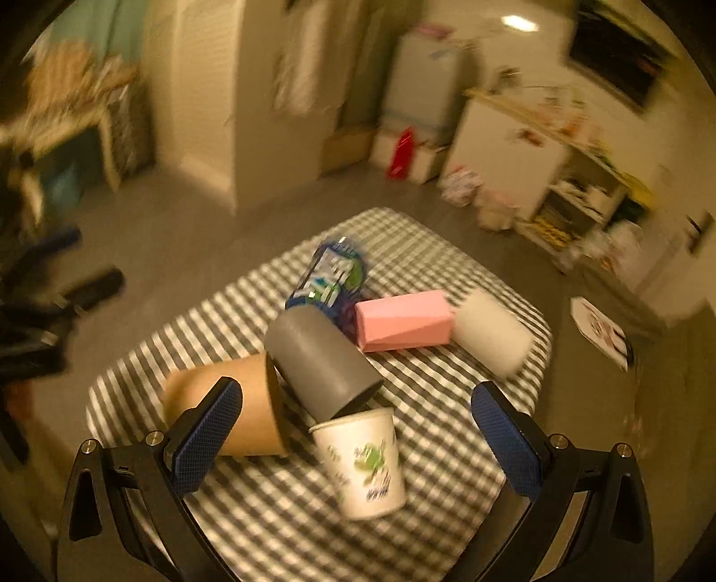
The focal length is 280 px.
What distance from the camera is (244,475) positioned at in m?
0.193

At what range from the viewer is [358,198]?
1.518 m

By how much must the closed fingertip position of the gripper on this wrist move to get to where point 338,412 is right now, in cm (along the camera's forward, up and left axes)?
(6.9, -4.9, 1.5)

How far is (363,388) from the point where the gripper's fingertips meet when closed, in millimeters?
79

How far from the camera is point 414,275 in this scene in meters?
0.403

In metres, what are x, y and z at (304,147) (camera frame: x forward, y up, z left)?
(1.328, 0.839, 0.289)

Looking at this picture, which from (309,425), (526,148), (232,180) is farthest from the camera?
(526,148)

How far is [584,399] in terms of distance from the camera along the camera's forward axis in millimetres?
537

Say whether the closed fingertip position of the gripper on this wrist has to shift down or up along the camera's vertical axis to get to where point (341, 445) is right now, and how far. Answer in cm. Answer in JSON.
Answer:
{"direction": "down", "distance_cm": 6.6}

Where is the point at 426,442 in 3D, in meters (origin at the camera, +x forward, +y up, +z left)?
(0.245, -0.142, -0.069)

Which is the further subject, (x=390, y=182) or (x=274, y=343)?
(x=390, y=182)

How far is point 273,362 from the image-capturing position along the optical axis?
9.42 inches

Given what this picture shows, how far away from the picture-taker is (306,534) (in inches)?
6.64

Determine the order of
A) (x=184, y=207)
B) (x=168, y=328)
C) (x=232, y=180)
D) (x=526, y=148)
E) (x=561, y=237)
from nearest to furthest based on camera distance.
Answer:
(x=168, y=328)
(x=232, y=180)
(x=184, y=207)
(x=526, y=148)
(x=561, y=237)

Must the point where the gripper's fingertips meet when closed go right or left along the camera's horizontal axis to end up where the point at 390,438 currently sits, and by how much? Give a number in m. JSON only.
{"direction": "right", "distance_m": 0.024}

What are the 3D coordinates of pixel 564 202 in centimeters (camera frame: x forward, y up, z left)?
(147.6, 70.5, -148.8)

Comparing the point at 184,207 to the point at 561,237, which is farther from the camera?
the point at 561,237

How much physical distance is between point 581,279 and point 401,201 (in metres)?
1.124

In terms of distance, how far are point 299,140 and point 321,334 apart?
138.3 cm

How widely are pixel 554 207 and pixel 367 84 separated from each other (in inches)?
60.84

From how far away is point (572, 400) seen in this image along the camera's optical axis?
53.4 cm

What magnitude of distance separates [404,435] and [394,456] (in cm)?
6.7

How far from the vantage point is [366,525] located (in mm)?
182

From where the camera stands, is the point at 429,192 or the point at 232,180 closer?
the point at 232,180

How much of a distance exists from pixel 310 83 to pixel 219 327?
122.6 cm

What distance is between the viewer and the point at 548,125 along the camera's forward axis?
120.1cm

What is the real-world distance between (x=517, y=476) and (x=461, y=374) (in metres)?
0.252
